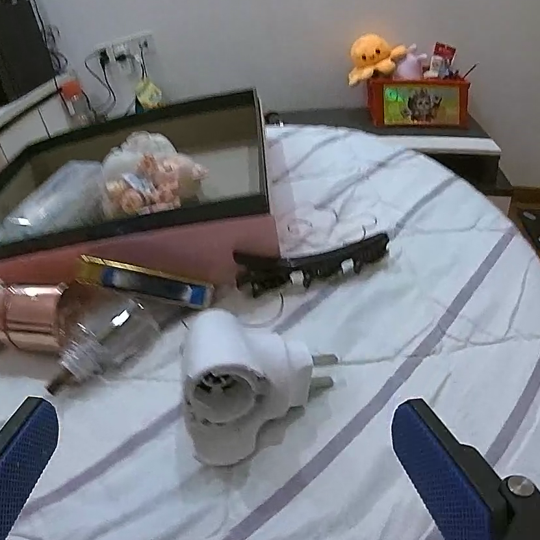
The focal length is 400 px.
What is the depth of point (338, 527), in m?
0.128
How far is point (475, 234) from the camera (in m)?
0.230
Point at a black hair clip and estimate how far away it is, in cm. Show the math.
Position in the image: (268, 273)
Endpoints: (238, 275), (385, 255)
Span in the image = √((385 − 238)² + (275 − 255)²) = 148 px
Real span ≈ 8.9 cm
Distance = focal length × real span / span in the image = 400 × 8.9 / 148 = 24.1 cm
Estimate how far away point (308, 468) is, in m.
0.150
